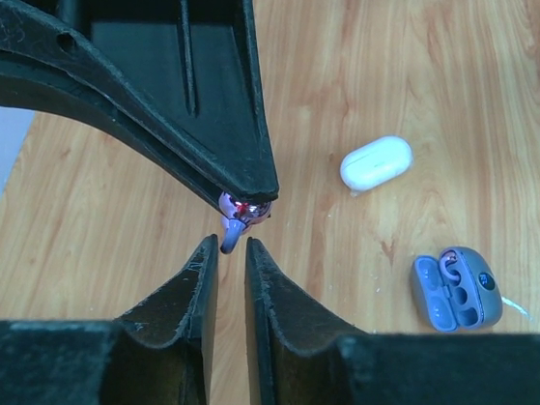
Which is nearer in depth, the spot at (x=243, y=227) or the spot at (x=356, y=178)?
1) the spot at (x=243, y=227)
2) the spot at (x=356, y=178)
1
Determine whether the spot at (x=5, y=196) is located at a distance greater than 23 cm from the camera.
1) Yes
2) No
1
Camera-wise, the spot at (x=405, y=57) or the spot at (x=159, y=2), which is closer?
1) the spot at (x=405, y=57)
2) the spot at (x=159, y=2)
2
If you stretched a string from the spot at (x=398, y=154) straight to the spot at (x=356, y=178), how long would it be?
1) 4 cm
2) 3 cm
1
Depth to the spot at (x=106, y=49), please.
1) 14 cm
2) 24 cm
1
I want to know how far the spot at (x=398, y=154) is from the camera.
1) 10 cm
2) 16 cm
3) 39 cm
4) 25 cm
3
